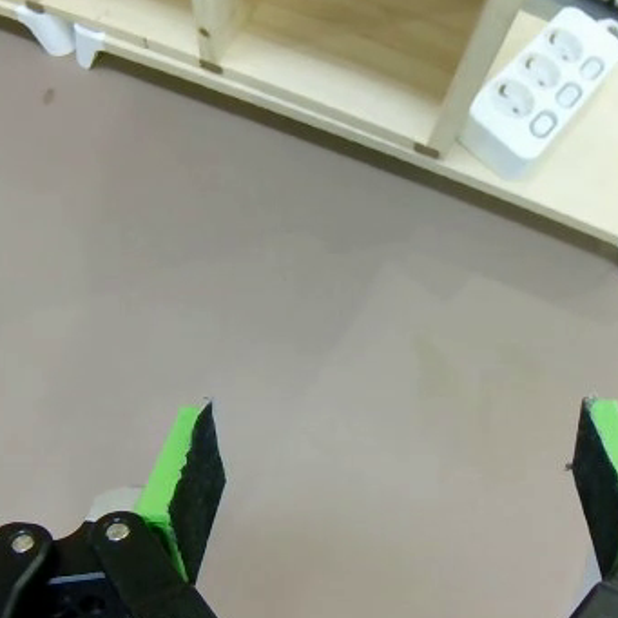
Tell me if the white power strip would slide into a 6.4 inches opening without touching the sides. Answer yes or no. yes
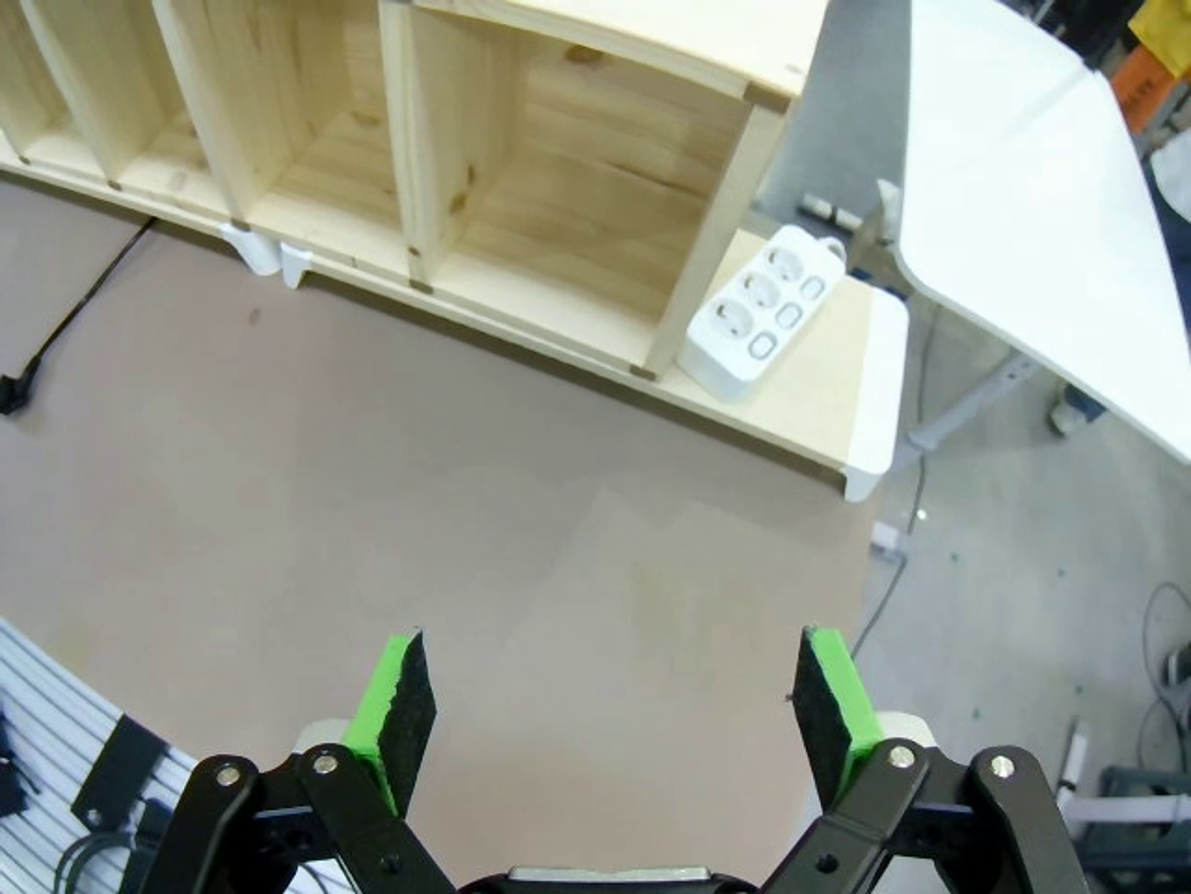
Tell me if the power strip would slide into a 6 inches opening without touching the sides. Answer yes or no. yes
